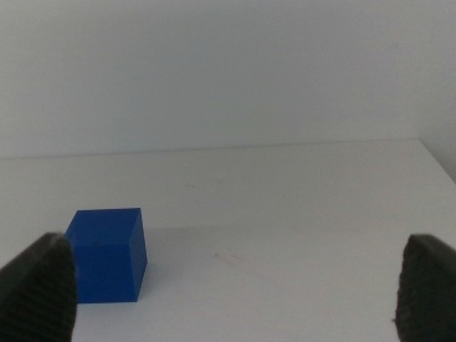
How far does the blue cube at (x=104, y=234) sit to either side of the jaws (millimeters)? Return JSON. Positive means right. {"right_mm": -80}
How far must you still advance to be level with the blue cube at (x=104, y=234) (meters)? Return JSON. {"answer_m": 0.251}
